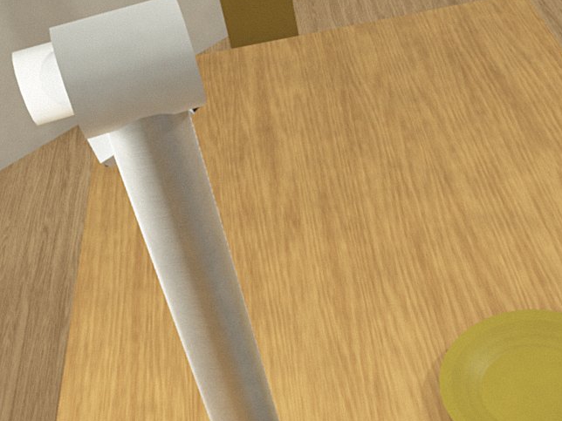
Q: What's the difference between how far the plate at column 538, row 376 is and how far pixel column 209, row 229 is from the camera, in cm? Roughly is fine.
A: 45 cm.
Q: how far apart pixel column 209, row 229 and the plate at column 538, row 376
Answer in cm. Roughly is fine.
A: 58 cm.
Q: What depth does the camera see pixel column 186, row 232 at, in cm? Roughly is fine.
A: 52 cm.
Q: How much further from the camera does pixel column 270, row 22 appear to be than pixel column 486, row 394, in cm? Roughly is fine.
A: 131 cm.
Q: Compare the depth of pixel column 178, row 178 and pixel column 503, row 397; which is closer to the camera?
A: Pixel column 178, row 178.
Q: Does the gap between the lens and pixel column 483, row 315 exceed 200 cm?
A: No.
